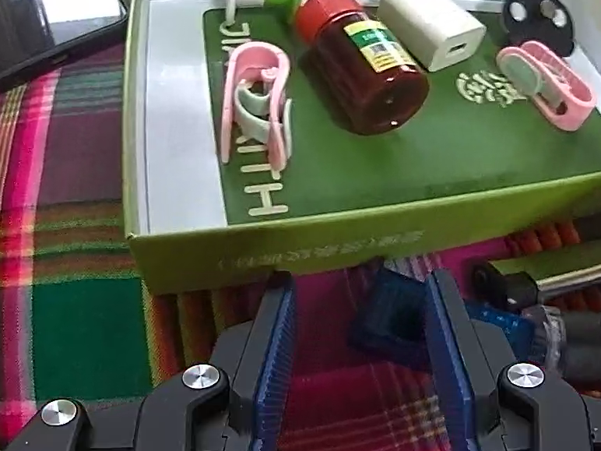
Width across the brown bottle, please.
3cm.
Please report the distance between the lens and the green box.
18cm.
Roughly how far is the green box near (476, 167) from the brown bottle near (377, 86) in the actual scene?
5cm.
